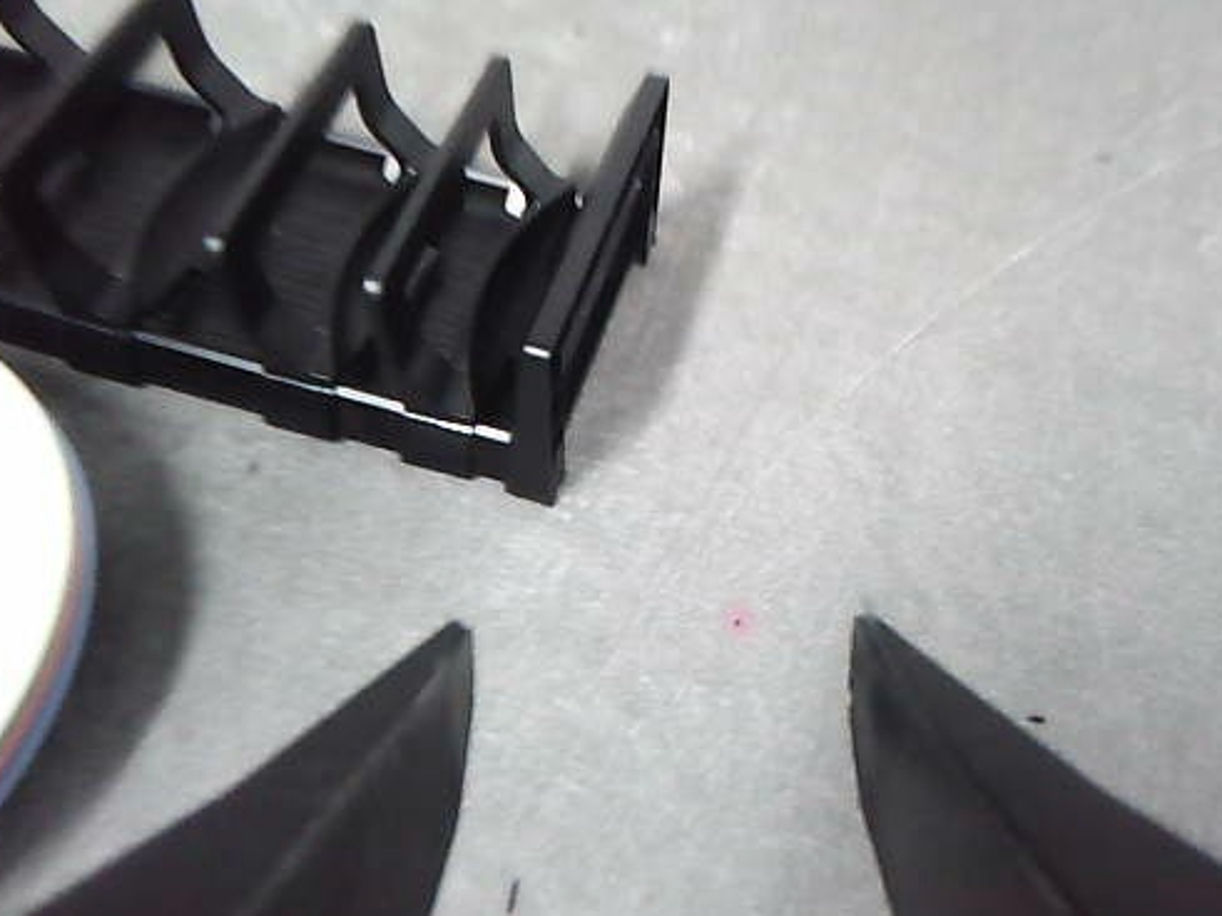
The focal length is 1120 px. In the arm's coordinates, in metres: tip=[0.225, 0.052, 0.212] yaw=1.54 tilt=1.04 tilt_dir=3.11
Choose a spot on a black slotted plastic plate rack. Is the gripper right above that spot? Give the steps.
Black slotted plastic plate rack: pixel (319, 255)
Going straight down, the gripper lands: below the image
Offset right in the image ~ -0.119 m
Offset up in the image ~ 0.228 m
Image right, in the arm's axes = (cos(yaw), sin(yaw)) = (cos(1.54), sin(1.54)) = (0.031, 1.000)
Image up, in the arm's axes = (-sin(yaw), cos(yaw)) = (-1.000, 0.031)
Move = offset right * image right + offset up * image up = -0.119 * (0.031, 1.000) + 0.228 * (-1.000, 0.031) = (-0.232, -0.112) m
New position = tip + move = (0.225, 0.052) + (-0.232, -0.112) = (-0.007, -0.060) m
Length of the move = sqrt((-0.232)**2 + (-0.112)**2) = 0.258 m
Lined up (within 0.02 m)? 0.258 >= 0.02, so no
